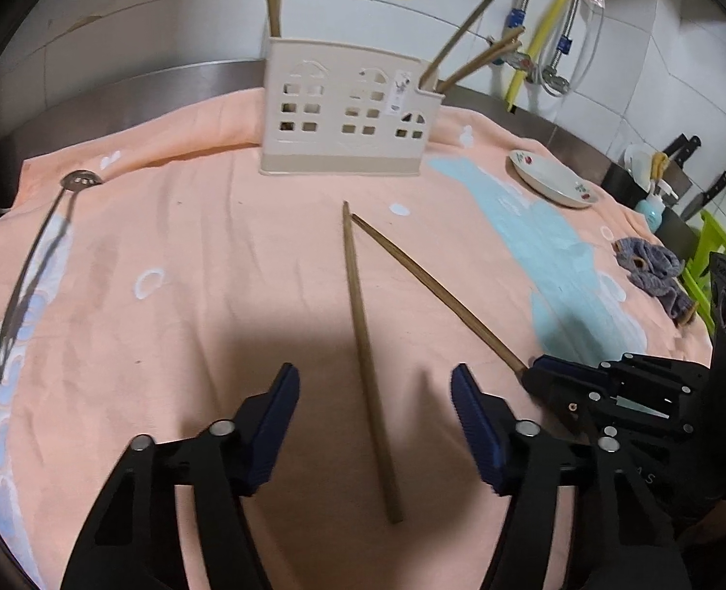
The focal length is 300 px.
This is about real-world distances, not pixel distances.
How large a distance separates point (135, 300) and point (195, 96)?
273 mm

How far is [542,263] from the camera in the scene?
0.26 metres

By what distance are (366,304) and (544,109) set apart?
26.23 inches

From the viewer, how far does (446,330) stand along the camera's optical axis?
0.18 metres

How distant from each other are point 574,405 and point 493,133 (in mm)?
500

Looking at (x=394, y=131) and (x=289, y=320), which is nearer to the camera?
(x=289, y=320)

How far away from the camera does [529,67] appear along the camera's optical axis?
0.33m

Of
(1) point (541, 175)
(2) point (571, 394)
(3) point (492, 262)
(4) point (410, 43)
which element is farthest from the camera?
(1) point (541, 175)

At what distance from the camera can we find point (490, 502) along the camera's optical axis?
0.11m

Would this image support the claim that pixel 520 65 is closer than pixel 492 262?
No

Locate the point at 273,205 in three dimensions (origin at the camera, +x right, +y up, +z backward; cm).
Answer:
(-7.7, 7.7, -24.0)

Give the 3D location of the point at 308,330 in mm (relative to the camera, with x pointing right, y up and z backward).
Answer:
(-30, -19, -162)

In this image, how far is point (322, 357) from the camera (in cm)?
15.2

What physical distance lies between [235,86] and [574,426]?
45.4cm

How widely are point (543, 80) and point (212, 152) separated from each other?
0.60 meters

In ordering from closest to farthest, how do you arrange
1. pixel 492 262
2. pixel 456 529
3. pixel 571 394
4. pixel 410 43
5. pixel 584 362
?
pixel 456 529, pixel 571 394, pixel 584 362, pixel 492 262, pixel 410 43

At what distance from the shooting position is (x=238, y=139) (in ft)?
0.98

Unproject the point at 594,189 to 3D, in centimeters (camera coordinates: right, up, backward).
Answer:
(44.3, 20.3, -41.9)

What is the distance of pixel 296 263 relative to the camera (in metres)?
0.20

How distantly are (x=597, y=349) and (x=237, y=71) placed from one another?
0.48m

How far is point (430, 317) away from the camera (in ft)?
0.61

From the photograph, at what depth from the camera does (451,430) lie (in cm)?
13.5

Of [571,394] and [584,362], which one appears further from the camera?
[584,362]
